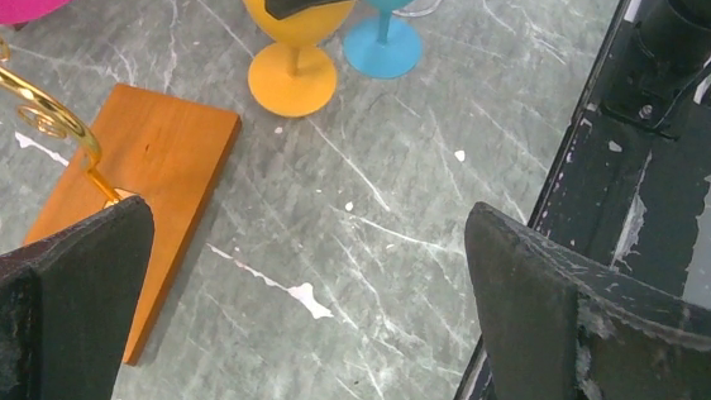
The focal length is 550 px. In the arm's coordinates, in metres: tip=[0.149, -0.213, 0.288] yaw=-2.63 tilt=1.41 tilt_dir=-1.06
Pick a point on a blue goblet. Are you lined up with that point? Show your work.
Blue goblet: pixel (381, 44)
Going straight down, the gripper lands at: (324, 361)
Error right in the image ~ 0.050 m
Error up in the image ~ 0.283 m
Image right, in the arm's axes = (cos(yaw), sin(yaw)) = (cos(-2.63), sin(-2.63)) = (-0.872, -0.490)
Image up, in the arm's axes = (-sin(yaw), cos(yaw)) = (0.490, -0.872)
Move = error right * image right + error up * image up = 0.050 * (-0.872, -0.490) + 0.283 * (0.490, -0.872) = (0.095, -0.271) m
Target = tip + move = (0.149, -0.213) + (0.095, -0.271) = (0.244, -0.484) m
Distance to move = sqrt(0.095**2 + (-0.271)**2) = 0.287 m
Lined up (within 0.02 m)? 0.287 >= 0.02, so no
